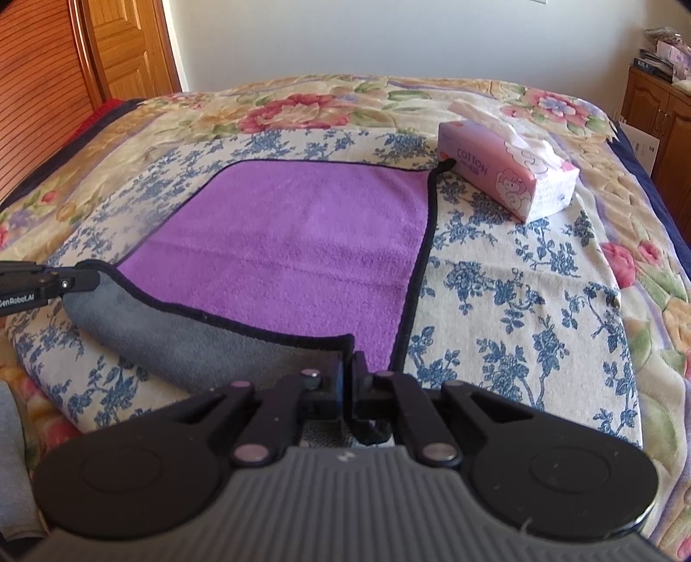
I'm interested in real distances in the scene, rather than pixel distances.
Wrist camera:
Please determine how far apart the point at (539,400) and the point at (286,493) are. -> 7.5 inches.
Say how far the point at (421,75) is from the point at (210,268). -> 60.8 inches.
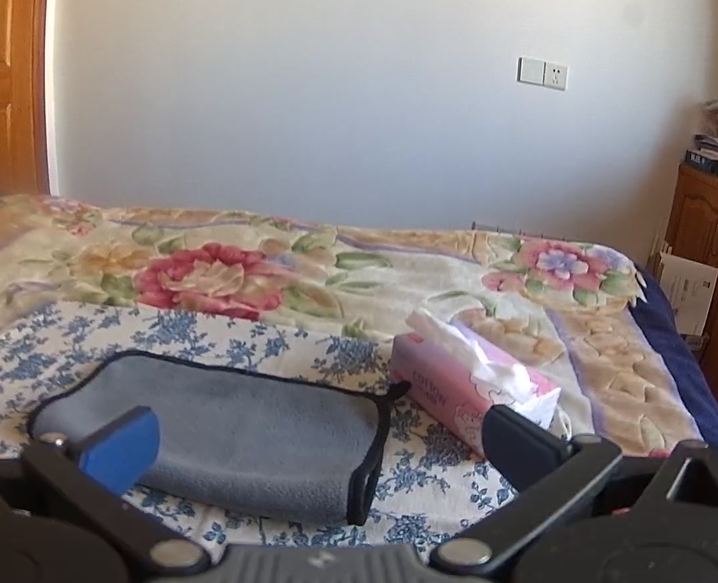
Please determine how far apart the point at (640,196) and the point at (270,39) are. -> 58.3 inches.
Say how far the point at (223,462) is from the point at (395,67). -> 60.1 inches.
